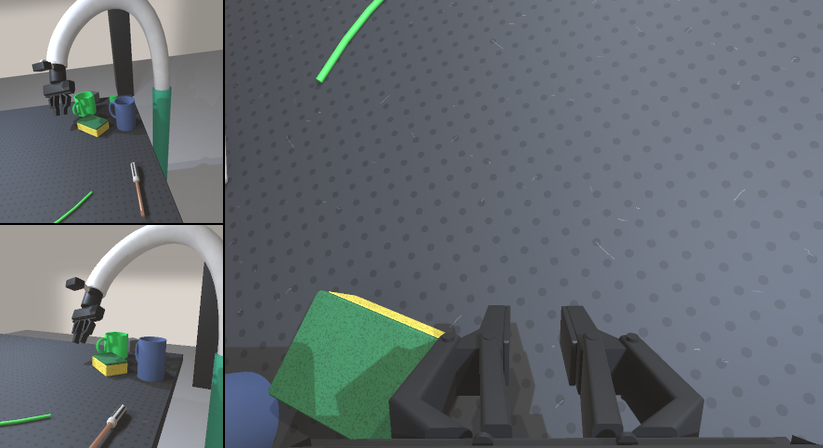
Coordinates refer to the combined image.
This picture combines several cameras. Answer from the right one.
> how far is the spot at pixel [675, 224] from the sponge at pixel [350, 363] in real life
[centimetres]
Looks like 22.1 centimetres.
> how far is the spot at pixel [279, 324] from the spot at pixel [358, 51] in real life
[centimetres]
Looks like 25.8 centimetres.
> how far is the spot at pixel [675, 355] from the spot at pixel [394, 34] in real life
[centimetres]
Looks like 36.7 centimetres.
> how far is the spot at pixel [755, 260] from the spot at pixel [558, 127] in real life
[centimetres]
Looks like 16.3 centimetres.
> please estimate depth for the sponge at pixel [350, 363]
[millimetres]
It's about 194 millimetres away.
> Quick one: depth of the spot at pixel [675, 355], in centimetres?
The camera is 19.8 centimetres from the spot at pixel [675, 355].
